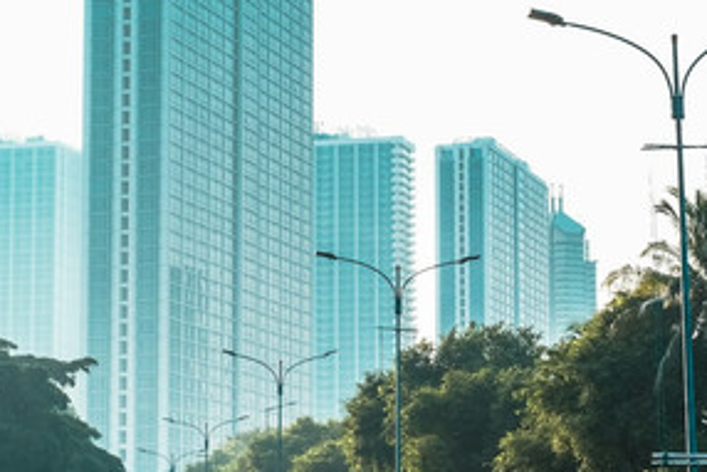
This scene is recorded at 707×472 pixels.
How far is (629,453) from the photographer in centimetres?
6774

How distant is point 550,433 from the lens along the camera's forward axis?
232 feet

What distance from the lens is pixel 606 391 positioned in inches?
2634

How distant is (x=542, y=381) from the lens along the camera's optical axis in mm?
70748

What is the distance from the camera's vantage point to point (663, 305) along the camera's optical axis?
67.4 metres

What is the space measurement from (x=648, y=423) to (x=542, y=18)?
34.9 m

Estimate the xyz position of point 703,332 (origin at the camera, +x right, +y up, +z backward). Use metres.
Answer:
(12.96, -3.57, -65.95)

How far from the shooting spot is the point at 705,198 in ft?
219

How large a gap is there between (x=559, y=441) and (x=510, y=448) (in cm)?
476

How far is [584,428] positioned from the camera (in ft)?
220

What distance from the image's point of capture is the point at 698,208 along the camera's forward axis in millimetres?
66597

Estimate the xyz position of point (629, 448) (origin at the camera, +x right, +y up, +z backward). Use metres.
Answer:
(10.47, -8.08, -67.68)

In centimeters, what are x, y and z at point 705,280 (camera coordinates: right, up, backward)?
(1298, -164, -6561)

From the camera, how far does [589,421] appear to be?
219 feet
